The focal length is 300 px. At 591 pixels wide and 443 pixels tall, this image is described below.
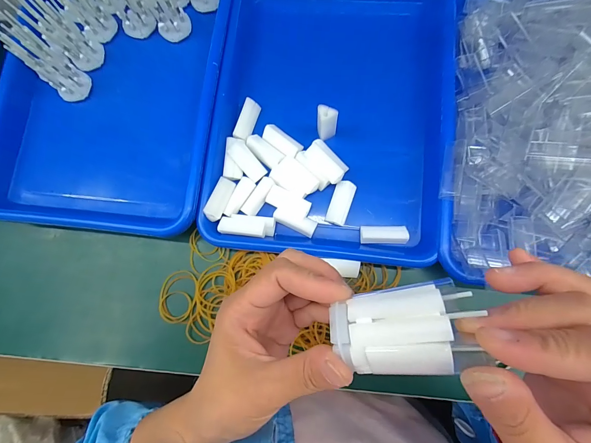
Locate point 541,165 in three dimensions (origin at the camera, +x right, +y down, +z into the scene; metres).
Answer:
(0.213, -0.049, 0.255)

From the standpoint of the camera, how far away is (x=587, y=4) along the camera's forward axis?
252mm

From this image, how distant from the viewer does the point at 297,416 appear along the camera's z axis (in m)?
0.24

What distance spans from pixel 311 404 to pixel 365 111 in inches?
12.56

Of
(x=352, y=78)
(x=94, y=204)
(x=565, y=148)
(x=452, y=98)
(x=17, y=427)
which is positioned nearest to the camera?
(x=565, y=148)

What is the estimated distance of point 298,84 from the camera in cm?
36.1

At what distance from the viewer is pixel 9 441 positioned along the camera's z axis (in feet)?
1.58

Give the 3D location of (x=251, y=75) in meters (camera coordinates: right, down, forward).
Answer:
(-0.051, -0.170, 0.343)

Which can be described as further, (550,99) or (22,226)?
(22,226)

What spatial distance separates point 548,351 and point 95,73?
477 mm

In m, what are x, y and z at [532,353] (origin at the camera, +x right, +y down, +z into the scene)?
(0.088, 0.049, 0.110)

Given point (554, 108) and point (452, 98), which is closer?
point (554, 108)

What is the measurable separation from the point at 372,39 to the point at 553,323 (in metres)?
0.35

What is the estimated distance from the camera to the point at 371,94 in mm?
356

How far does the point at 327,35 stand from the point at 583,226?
324 millimetres

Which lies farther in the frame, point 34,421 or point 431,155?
point 34,421

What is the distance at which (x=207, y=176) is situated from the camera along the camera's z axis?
1.010 ft

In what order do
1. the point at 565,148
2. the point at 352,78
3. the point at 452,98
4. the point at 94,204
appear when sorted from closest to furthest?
1. the point at 565,148
2. the point at 452,98
3. the point at 94,204
4. the point at 352,78

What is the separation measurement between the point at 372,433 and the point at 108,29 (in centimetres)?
51.1

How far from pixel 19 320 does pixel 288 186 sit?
337mm

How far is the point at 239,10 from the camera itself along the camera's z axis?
342mm

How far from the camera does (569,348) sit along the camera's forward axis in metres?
0.11

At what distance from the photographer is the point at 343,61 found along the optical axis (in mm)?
362
